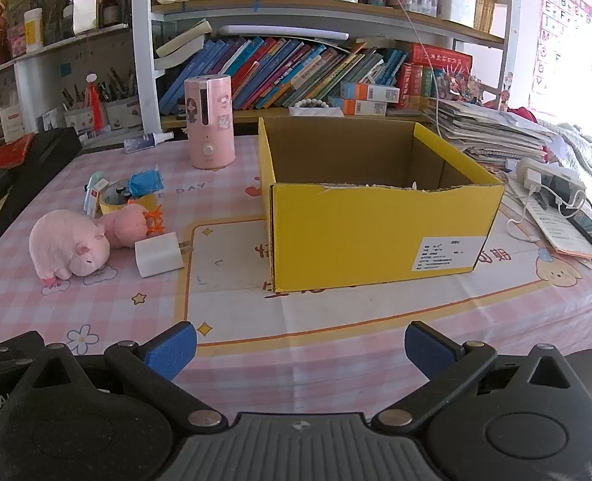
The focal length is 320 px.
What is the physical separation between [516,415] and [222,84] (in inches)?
21.86

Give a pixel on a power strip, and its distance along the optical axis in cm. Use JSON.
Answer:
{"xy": [549, 177], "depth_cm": 50.6}

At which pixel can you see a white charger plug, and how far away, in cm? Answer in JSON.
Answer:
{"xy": [159, 257], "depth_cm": 32.2}

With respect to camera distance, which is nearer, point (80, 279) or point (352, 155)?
point (80, 279)

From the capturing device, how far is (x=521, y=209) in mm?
487

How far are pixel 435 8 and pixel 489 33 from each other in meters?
0.19

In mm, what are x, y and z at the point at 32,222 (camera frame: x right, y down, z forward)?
(-444, -32, 413)

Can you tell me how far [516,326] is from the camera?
0.29m

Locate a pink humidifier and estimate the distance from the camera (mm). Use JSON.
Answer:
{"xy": [209, 122], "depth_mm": 504}

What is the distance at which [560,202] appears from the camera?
453 millimetres

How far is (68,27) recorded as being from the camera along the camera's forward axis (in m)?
0.56

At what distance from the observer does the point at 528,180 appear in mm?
510

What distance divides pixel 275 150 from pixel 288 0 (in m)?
0.42

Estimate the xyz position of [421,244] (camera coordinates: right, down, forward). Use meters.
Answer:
(0.126, 0.003, 0.309)

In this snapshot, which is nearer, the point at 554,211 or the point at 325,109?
the point at 554,211

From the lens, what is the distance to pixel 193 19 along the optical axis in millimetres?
695

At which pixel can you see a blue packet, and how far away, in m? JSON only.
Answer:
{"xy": [146, 182], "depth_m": 0.385}

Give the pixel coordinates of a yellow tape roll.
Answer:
[116, 203]

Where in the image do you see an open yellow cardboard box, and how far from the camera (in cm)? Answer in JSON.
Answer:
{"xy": [376, 229], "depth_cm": 28.9}

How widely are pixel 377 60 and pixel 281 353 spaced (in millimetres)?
773

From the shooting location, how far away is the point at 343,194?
0.26 metres

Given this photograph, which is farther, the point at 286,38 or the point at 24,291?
the point at 286,38

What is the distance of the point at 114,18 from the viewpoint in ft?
1.86
